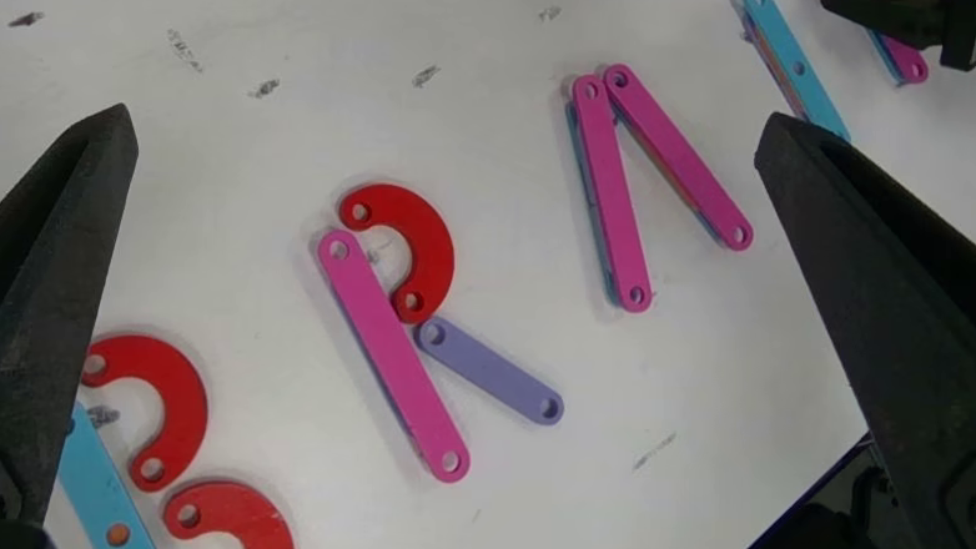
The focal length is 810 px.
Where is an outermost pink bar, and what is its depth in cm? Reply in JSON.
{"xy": [649, 121], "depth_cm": 45.3}
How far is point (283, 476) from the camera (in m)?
0.364
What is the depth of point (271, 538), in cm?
35.0
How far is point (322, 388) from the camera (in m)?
0.377
